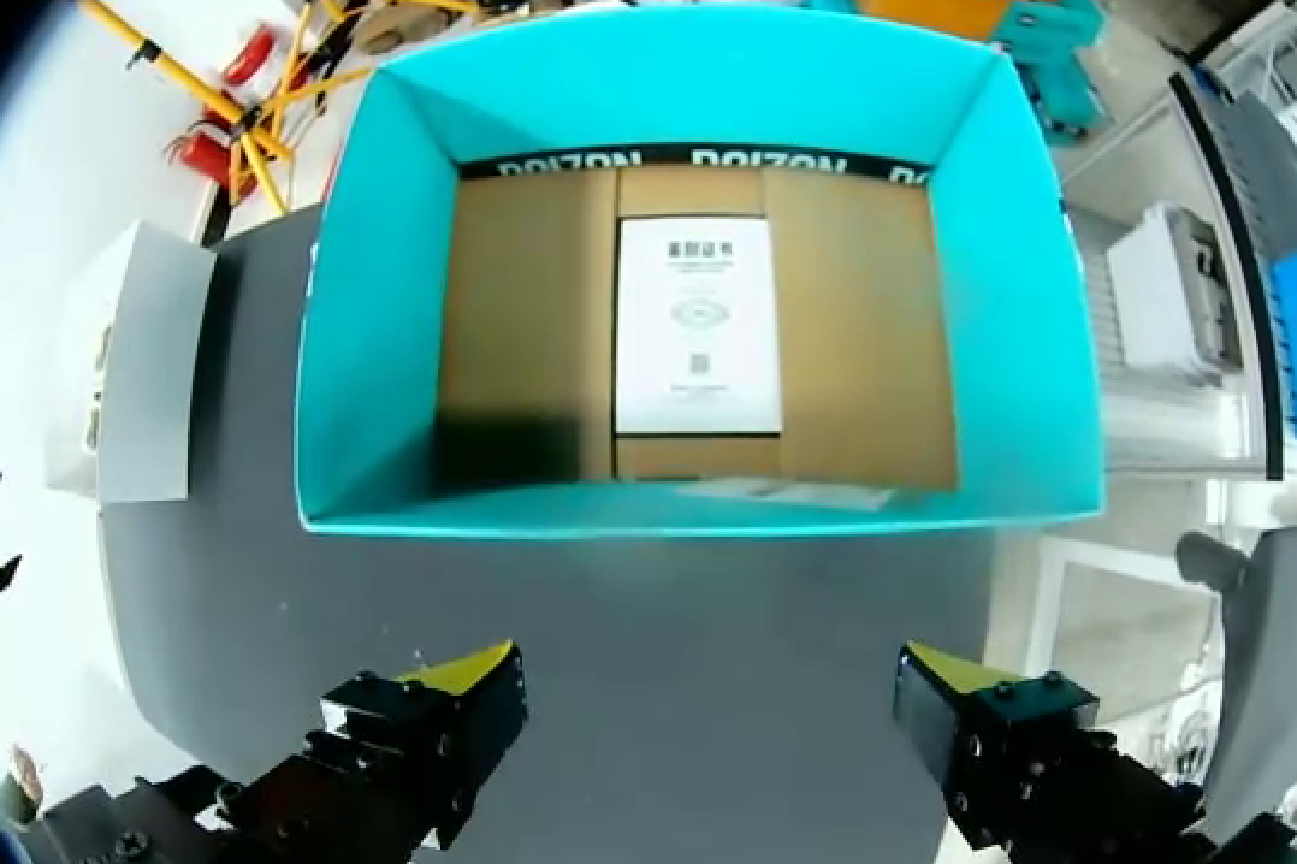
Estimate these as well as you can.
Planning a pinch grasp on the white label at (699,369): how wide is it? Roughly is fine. 112 mm
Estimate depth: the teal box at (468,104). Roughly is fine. 248 mm
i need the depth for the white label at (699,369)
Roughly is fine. 347 mm
